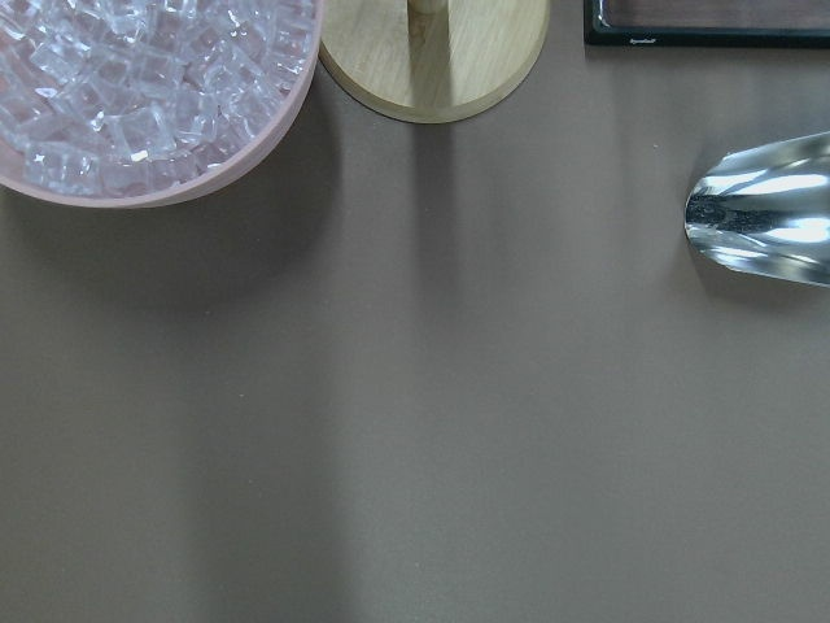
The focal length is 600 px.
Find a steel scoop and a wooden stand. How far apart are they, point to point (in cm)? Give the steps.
Steel scoop: pixel (764, 214), depth ≈ 36.0 cm
Wooden stand: pixel (435, 57), depth ≈ 36.8 cm
Gap in the image plane ≈ 22.0 cm
Depth gap = 36.8 - 36.0 = 0.8 cm
Distance = √(gap in the image plane² + depth gap²) = √(22.0² + 0.8²) = 22.0 cm
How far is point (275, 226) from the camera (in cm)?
37.1
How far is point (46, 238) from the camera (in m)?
0.37
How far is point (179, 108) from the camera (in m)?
0.31
